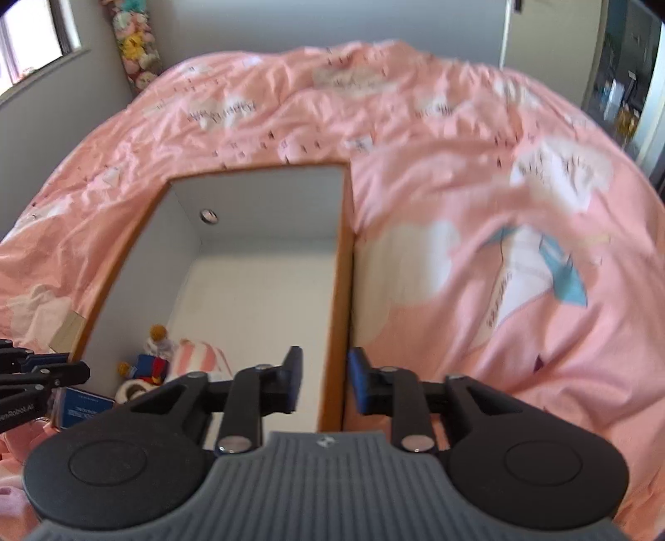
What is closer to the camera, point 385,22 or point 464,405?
point 464,405

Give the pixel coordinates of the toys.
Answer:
(152, 366)

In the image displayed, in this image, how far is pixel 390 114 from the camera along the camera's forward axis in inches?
23.37

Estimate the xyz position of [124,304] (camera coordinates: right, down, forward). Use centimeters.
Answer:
(-20.4, 2.4, 26.9)

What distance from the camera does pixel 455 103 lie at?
0.62m

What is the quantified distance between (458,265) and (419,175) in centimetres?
18.7

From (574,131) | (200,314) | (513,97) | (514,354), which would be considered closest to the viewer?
(514,354)

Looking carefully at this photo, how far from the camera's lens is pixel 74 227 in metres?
0.40

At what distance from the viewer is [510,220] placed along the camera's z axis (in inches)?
9.63

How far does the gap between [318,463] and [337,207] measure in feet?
1.03

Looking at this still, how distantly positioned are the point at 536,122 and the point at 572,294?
0.61m

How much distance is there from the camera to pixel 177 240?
36.0cm

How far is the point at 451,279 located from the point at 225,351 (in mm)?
233

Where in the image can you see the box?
(337, 291)

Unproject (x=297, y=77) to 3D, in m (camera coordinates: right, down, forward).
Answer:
(-0.070, -0.503, 0.656)

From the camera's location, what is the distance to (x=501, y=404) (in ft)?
0.22

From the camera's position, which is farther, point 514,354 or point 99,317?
point 99,317

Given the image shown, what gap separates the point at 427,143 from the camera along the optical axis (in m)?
0.44

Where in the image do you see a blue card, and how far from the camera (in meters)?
[83, 408], 0.192 meters

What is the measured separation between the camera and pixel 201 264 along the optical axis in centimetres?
39.1
